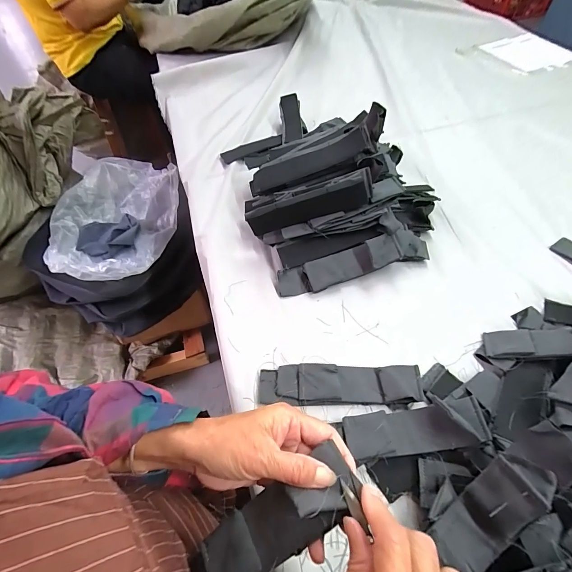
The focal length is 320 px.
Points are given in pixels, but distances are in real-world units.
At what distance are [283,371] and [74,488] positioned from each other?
267 mm

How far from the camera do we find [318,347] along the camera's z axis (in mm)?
445

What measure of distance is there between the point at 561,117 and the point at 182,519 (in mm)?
1164

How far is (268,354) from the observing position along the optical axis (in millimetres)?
442

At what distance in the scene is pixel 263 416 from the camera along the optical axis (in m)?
0.257

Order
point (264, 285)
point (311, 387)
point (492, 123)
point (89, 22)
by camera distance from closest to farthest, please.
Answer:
point (311, 387), point (264, 285), point (492, 123), point (89, 22)

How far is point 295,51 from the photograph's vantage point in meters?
1.028

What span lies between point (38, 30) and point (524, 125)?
1.638 metres

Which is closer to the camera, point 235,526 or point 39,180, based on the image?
point 235,526

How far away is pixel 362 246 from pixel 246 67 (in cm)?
81.0

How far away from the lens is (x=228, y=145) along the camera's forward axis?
730 millimetres

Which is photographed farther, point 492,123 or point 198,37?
point 198,37

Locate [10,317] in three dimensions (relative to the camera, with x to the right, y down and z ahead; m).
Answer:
(-1.056, 0.120, 1.226)

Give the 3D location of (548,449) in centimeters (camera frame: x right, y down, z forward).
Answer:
(22.9, 14.3, 27.8)

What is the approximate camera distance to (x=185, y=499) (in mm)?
349

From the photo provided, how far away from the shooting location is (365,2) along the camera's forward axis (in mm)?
1377

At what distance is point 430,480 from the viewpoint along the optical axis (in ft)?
1.096

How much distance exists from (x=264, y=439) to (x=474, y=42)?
146.3 centimetres

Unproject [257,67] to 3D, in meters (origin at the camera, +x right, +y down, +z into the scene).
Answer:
(-0.091, -0.691, 1.011)

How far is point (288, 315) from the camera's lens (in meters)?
0.477

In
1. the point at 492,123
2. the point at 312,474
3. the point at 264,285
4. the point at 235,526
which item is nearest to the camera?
the point at 312,474

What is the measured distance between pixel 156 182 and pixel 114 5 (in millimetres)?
747

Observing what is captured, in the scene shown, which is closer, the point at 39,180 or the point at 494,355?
the point at 494,355
